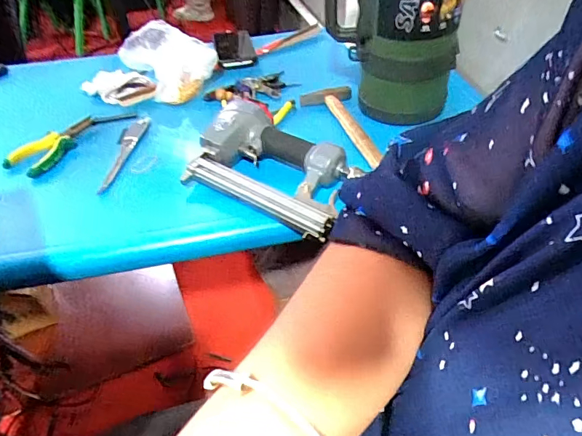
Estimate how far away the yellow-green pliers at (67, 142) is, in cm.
64.9
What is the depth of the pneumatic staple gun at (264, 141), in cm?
54.5
